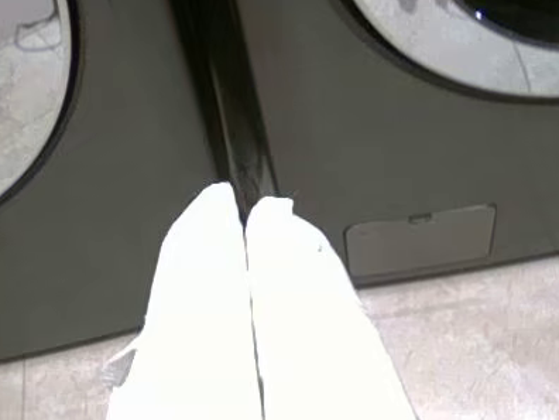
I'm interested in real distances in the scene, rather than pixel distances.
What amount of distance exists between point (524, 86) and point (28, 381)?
0.716 m

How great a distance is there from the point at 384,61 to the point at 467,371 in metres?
0.435

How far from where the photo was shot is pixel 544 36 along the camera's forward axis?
0.863m

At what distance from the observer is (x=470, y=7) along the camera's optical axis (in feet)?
2.690

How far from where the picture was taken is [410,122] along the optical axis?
0.943 metres

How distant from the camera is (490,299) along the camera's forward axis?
3.858ft

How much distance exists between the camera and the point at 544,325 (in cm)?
114.7

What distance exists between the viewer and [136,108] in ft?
2.894

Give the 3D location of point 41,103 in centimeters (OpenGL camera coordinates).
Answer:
(-22.1, 9.8, -83.8)

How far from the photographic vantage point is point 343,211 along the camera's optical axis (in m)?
1.055

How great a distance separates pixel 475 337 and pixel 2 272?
0.574 m

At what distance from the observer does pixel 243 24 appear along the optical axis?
83.0 cm

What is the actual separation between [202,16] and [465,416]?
1.804ft

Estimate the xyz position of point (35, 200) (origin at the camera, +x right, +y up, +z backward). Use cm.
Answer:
(-25.7, 1.1, -94.9)

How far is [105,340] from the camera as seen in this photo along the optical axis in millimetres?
1210

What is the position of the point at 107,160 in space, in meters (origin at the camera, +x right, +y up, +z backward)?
(-0.176, 0.050, -0.929)
